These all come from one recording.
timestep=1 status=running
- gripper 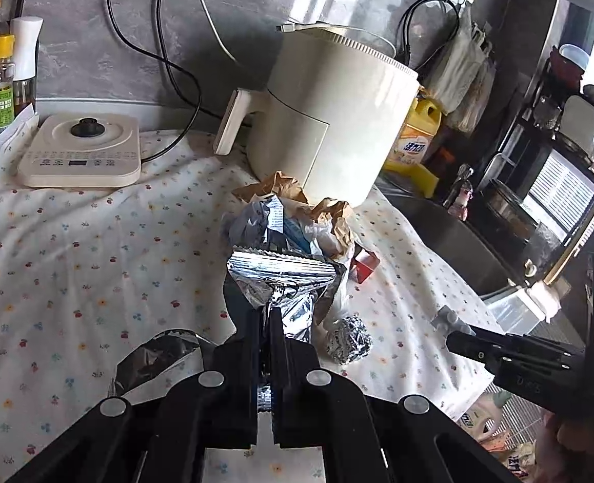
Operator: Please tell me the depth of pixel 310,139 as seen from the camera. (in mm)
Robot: 413mm
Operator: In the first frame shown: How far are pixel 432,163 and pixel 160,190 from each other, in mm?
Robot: 787mm
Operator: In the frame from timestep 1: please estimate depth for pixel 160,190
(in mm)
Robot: 370mm
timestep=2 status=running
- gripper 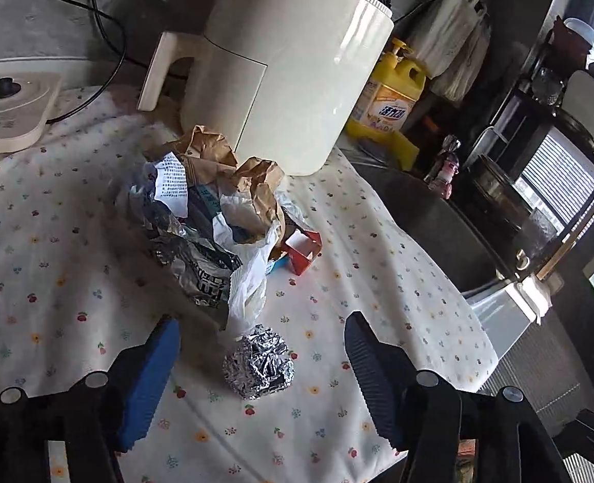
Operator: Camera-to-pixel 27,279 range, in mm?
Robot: 162mm
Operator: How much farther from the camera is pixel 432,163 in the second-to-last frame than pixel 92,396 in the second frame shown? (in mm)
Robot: 812mm
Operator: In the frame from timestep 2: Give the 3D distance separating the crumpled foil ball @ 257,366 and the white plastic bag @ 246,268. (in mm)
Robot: 59mm
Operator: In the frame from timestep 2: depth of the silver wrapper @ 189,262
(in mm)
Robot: 184mm
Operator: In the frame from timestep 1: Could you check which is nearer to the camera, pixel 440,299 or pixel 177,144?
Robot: pixel 440,299
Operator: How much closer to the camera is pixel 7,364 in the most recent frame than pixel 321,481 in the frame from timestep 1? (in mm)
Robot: 73mm
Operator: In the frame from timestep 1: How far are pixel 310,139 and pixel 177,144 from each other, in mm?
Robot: 227mm
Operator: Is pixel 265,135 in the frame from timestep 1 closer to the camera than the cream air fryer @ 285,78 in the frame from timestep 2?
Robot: nope
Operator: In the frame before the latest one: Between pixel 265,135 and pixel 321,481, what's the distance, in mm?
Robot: 438mm
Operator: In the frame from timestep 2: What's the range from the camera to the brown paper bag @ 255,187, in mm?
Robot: 231mm
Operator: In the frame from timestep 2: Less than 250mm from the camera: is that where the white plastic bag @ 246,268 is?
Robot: yep
